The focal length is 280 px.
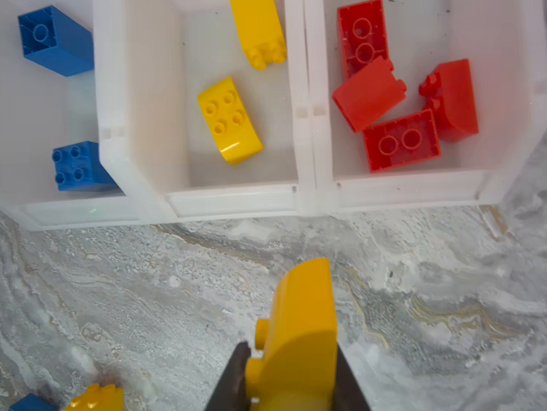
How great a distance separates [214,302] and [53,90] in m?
0.229

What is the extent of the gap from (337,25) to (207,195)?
6.47 inches

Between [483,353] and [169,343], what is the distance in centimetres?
25.7

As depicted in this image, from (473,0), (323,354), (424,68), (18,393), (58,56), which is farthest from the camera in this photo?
(18,393)

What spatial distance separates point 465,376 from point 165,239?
0.265m

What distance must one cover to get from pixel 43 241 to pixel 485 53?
1.275 ft

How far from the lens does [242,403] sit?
0.242 ft

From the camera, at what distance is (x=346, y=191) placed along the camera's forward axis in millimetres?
185

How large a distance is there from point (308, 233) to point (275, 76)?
0.411 ft

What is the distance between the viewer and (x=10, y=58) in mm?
229

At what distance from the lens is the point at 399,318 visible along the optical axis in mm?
224

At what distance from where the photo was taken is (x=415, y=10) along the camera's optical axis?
0.699 feet

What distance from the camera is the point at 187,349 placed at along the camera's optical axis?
258 millimetres

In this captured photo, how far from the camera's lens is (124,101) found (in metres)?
0.176

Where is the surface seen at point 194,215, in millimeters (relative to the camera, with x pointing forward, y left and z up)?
(216, 58, -7)

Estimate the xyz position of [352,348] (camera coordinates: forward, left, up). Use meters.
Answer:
(0.231, -0.065, -0.108)

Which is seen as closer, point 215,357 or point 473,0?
point 473,0

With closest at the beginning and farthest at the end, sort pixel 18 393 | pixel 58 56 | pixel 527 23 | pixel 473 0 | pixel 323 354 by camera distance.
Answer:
pixel 323 354, pixel 527 23, pixel 473 0, pixel 58 56, pixel 18 393

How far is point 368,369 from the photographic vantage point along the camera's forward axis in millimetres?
229

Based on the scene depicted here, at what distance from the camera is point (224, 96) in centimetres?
22.1

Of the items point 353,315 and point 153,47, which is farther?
point 353,315

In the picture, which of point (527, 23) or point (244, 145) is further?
point (244, 145)

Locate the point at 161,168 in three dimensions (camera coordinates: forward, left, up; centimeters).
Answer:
(20.9, 8.0, 2.5)
